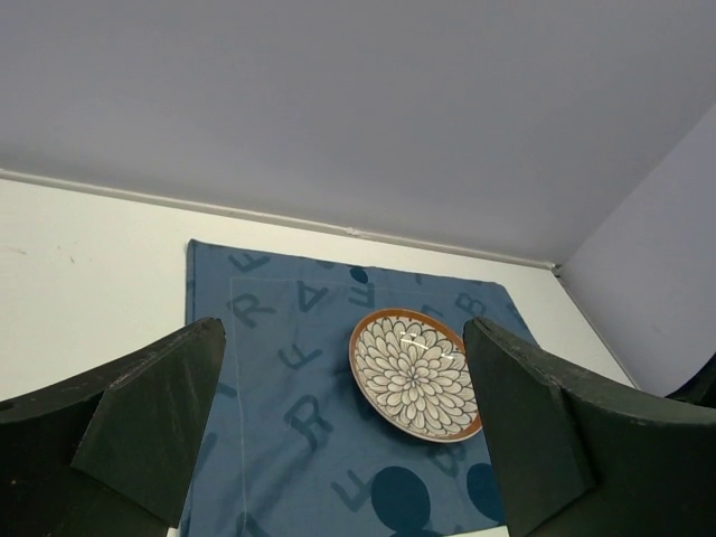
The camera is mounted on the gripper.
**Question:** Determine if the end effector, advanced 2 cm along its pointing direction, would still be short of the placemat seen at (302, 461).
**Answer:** Yes.

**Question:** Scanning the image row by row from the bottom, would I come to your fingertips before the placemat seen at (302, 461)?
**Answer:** No.

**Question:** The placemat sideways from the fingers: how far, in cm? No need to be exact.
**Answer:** 6 cm to the left.

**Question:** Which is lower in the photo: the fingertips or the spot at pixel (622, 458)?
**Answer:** The spot at pixel (622, 458).

